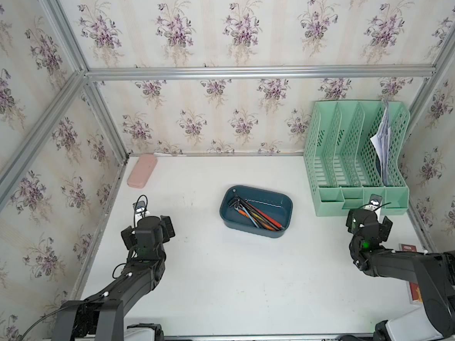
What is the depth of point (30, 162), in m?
0.697
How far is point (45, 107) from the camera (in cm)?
80.3
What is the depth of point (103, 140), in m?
1.124
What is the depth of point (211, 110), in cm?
110.7
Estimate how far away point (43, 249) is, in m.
0.792
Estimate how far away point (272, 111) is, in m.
1.127
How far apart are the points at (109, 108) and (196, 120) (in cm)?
33.2
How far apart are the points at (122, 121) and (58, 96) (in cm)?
29.5
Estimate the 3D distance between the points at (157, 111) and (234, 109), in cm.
30.0
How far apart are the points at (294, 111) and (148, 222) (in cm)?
71.7
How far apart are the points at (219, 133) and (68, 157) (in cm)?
55.3
